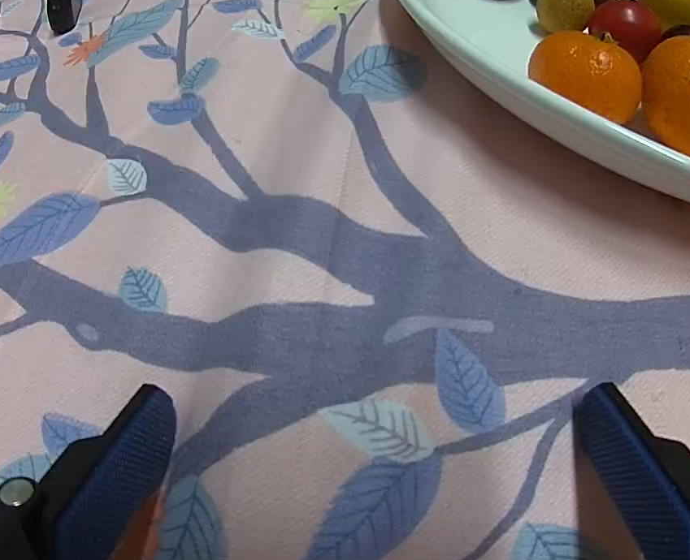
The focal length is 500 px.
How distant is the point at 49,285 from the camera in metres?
0.141

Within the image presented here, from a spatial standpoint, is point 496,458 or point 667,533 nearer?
point 667,533

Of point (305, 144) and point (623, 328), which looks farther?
point (305, 144)

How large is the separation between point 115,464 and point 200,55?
17.9cm

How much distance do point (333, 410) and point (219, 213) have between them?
2.82 inches

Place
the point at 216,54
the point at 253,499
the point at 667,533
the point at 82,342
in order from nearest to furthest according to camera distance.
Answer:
the point at 667,533, the point at 253,499, the point at 82,342, the point at 216,54

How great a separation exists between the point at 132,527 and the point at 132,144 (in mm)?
134

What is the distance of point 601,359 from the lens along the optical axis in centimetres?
11.7

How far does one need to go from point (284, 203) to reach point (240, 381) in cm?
5.6

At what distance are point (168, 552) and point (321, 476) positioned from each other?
41mm

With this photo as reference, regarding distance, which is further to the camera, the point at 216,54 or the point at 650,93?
the point at 216,54

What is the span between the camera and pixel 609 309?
125 millimetres

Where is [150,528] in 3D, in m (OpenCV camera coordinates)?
(-0.046, 0.059, 0.101)

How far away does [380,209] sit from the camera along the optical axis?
143mm

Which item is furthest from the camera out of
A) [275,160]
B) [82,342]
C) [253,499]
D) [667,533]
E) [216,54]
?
[216,54]

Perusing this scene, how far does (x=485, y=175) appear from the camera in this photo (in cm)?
15.0

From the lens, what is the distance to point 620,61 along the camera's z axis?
0.130 meters

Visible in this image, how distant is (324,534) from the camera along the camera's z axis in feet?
0.325

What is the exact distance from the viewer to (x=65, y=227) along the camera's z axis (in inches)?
6.04

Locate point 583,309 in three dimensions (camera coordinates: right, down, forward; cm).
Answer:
(6.4, 0.9, 12.5)

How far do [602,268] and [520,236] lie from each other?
0.087ft

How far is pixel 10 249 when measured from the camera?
15.1 cm

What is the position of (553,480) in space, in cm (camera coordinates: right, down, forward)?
(4.8, 4.8, 10.2)
